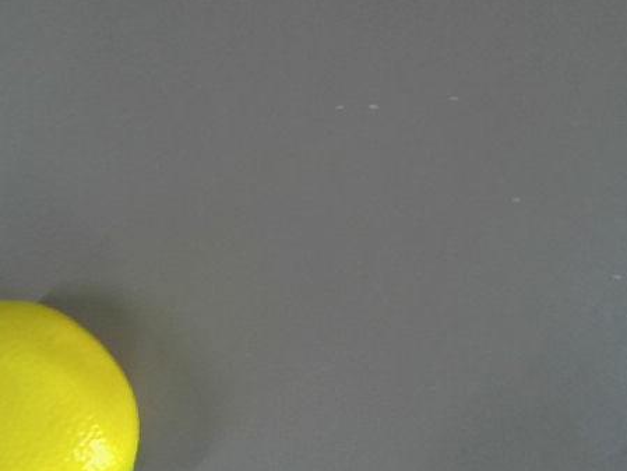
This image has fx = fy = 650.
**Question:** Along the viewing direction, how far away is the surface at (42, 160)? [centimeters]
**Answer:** 25.3

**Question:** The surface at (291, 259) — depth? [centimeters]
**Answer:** 25.6

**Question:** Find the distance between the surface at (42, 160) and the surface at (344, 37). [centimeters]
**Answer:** 12.6

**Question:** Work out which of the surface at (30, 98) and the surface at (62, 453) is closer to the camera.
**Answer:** surface at (62, 453)

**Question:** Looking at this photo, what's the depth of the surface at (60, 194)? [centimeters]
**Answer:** 25.5

